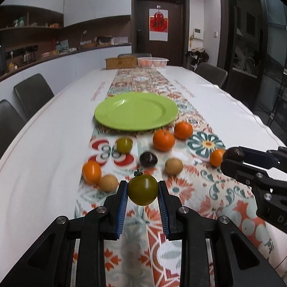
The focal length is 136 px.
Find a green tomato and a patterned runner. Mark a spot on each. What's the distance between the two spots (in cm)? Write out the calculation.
Green tomato: pixel (143, 192), depth ≈ 10.3 cm
Patterned runner: pixel (190, 187), depth ≈ 19.5 cm
Difference across the image ≈ 7.8 cm
Depth difference = 19.5 - 10.3 = 9.2 cm
Distance = sqrt(difference across the image^2 + depth difference^2) = sqrt(7.8^2 + 9.2^2) = 12.1 cm
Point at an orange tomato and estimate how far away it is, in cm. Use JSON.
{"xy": [92, 172], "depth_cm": 18.8}
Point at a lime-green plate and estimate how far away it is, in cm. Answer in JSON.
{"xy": [161, 119], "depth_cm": 30.9}
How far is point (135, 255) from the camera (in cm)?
12.5
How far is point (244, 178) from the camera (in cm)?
9.9
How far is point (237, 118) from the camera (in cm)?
37.1
